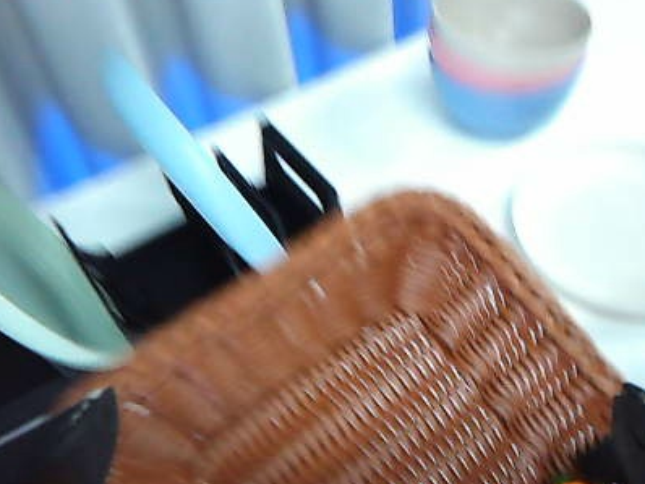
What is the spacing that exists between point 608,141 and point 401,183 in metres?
0.204

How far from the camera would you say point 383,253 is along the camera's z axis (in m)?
0.417

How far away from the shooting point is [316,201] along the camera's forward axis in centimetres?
65.4

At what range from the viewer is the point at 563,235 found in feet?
2.095

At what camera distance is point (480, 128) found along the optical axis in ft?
2.344

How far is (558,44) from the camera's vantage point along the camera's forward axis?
2.323 ft

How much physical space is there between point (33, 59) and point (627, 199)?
1.801ft

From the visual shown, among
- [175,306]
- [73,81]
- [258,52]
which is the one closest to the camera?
[175,306]

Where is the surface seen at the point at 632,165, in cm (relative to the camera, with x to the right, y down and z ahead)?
(29.4, -7.2, 68.5)

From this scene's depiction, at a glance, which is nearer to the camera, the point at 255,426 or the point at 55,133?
the point at 255,426

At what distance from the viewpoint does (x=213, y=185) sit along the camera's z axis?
47.5 cm

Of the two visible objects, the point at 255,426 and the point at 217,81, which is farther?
the point at 217,81

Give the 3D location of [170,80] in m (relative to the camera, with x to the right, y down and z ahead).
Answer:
(-0.152, -0.163, 0.759)

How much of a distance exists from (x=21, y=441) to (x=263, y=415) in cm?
30.3

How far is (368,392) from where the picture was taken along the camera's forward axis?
1.357 feet

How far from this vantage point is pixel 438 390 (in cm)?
41.5

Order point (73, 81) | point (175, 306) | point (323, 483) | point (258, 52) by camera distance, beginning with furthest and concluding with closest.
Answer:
point (258, 52) → point (73, 81) → point (175, 306) → point (323, 483)

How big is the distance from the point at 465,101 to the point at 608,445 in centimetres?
41.9

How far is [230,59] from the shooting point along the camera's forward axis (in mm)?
768

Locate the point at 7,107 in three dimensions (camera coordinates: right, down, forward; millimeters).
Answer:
(-279, -119, 680)

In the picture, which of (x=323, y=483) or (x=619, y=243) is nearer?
(x=323, y=483)

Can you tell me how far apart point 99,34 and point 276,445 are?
43.2 centimetres

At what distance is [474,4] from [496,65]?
0.129 meters
